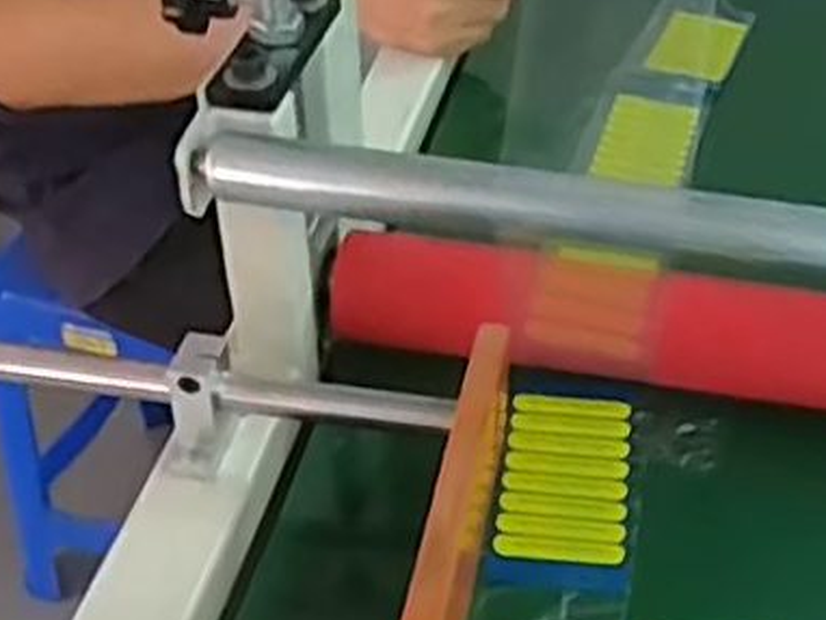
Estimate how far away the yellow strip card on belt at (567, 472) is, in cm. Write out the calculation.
Opposite edges: (560, 379), (560, 592)
Physical span ≈ 8.9 cm
Span in pixels = 592 - 379 = 213 px
Focal length ≈ 1200 px
Depth = focal length * physical span / span in pixels = 1200 * 8.9 / 213 = 50.1 cm
